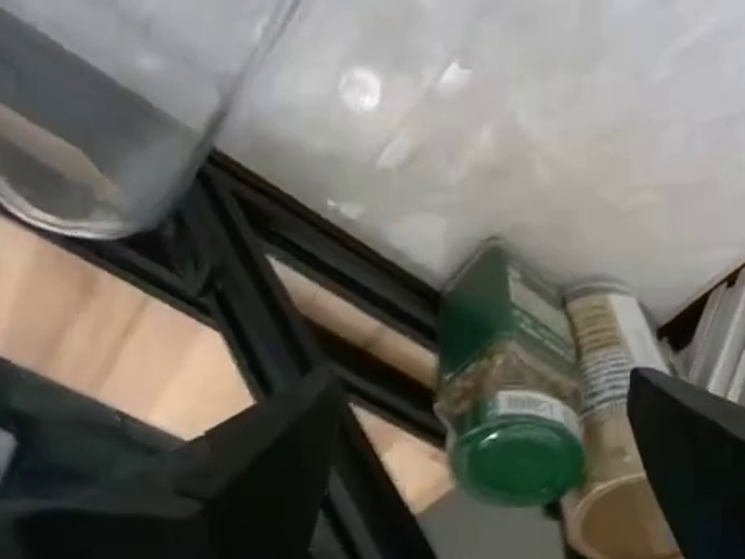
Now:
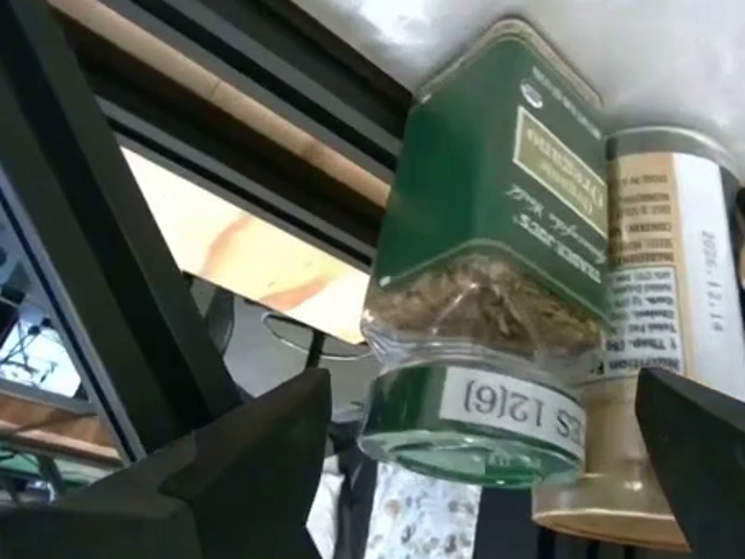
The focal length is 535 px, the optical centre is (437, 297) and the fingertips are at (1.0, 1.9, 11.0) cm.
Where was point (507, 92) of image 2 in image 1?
[500, 271]
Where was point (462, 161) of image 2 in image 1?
[480, 305]
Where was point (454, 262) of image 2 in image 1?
[489, 349]
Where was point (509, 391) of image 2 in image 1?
[532, 398]
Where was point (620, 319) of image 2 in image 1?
[595, 380]
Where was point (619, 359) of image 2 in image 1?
[599, 399]
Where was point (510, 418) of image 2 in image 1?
[536, 411]
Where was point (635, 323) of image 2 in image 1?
[606, 378]
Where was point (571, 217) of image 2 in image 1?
[549, 328]
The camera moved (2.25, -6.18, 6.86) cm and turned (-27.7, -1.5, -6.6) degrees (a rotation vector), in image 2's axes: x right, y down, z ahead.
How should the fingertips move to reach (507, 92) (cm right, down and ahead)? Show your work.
Match in image 1: (500, 271)
Lens distortion: small
Corrected for the turn = (500, 271) rotated by (27.7, 1.5, 6.6) degrees = (545, -8)
Shift in y = -8 - 92 = -100 px
Pixels from centre = -8 - 297 = -305 px
Depth = (focal length × move down - pixels from centre × move ahead) / shift = (535 × (-6.18) - (-305) × 6.86) / (-100) = (-3306.3 - (-2092.3)) / (-100) = -1214 / (-100) = 12.1 cm
Right of the camera = (x - centre x) × depth / focal length = (507 - 437) × 12.1 / 535 = 1.6 cm
Down from the camera = (y - centre y) × depth / focal length = (92 - 297) × 12.1 / 535 = -4.6 cm
From the fingertips = (right, down, depth) - fingertips = (1.6, -4.6, 12.1) - (1.0, 1.9, 11.0) = (0.6, -6.5, 1.1) cm
If I closed now, would that point be between the fingertips? no
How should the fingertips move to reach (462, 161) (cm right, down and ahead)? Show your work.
Match in image 1: (480, 305)
Lens distortion: small
Corrected for the turn = (480, 305) rotated by (27.7, 1.5, 6.6) degrees = (515, 33)
Shift in y = 33 - 161 = -128 px
Pixels from centre = 33 - 297 = -264 px
Depth = (focal length × move down - pixels from centre × move ahead) / shift = (535 × (-6.18) - (-264) × 6.86) / (-128) = (-3306.3 - (-1811.04)) / (-128) = -1495.26 / (-128) = 11.7 cm
Right of the camera = (x - centre x) × depth / focal length = (462 - 437) × 11.7 / 535 = 0.5 cm
Down from the camera = (y - centre y) × depth / focal length = (161 - 297) × 11.7 / 535 = -3.0 cm
From the fingertips = (right, down, depth) - fingertips = (0.5, -3.0, 11.7) - (1.0, 1.9, 11.0) = (-0.5, -4.9, 0.7) cm
If I closed now, would that point be between the fingertips? no
